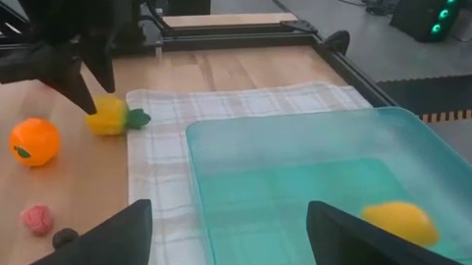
Query: In this picture, the lemon located at (399, 217) is left of the gripper or right?
[A] right [B] left
Result: A
Query: Along the approach axis only, how far from the fingertips to the lemon located at (399, 217)?
[A] 152 mm [B] 323 mm [C] 71 mm
Result: A
